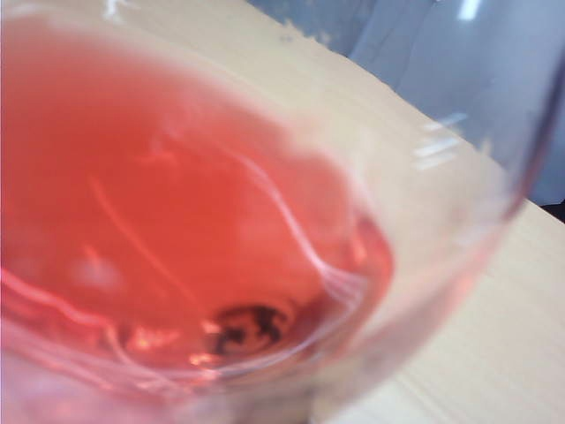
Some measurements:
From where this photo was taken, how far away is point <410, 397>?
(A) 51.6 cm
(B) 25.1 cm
B
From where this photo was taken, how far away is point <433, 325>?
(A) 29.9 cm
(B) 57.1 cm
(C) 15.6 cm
A
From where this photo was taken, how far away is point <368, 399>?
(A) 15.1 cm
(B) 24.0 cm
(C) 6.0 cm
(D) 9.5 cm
B
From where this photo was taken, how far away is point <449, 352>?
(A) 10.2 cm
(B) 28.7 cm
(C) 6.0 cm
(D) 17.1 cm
B
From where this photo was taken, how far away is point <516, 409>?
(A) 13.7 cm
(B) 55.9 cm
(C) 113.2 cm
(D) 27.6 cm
D
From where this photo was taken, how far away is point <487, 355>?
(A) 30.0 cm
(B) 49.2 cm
A
